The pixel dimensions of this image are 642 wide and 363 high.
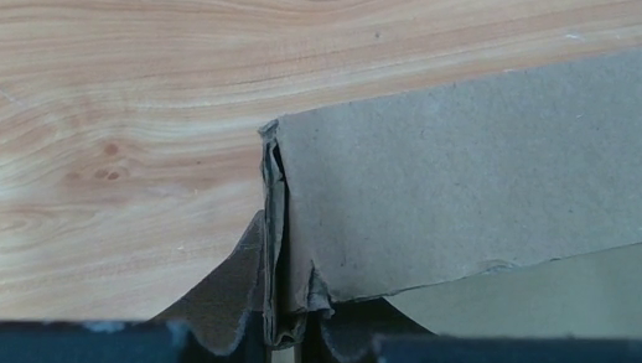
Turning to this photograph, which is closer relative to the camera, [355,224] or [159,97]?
[355,224]

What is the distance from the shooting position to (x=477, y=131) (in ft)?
0.27

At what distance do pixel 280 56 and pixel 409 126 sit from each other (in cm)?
15.5

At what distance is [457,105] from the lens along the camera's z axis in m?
0.08

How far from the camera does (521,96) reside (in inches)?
3.28

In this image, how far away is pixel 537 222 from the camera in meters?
0.08

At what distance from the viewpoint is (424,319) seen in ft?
0.69

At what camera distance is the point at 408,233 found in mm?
79

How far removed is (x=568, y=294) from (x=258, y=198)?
12.6cm

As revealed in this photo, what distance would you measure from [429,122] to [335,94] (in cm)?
14.6

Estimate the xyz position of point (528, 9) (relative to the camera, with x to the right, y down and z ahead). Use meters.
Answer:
(0.090, -0.075, 0.236)

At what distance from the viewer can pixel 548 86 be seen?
0.08 m

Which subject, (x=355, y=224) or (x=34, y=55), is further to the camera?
(x=34, y=55)

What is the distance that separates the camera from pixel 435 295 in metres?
0.21

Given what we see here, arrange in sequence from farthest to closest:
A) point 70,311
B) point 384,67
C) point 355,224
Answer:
point 384,67
point 70,311
point 355,224

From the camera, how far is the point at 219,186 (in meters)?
0.22

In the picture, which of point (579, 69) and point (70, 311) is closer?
point (579, 69)

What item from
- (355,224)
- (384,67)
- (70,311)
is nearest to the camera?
(355,224)

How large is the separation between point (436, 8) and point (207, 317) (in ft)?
0.64

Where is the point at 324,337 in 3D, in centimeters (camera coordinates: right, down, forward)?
(0.0, 2.0, 7.0)

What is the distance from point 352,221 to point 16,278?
0.597 feet

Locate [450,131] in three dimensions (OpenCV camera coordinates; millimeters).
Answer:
(19, -8, 82)

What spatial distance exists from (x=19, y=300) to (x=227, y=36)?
13.7 cm
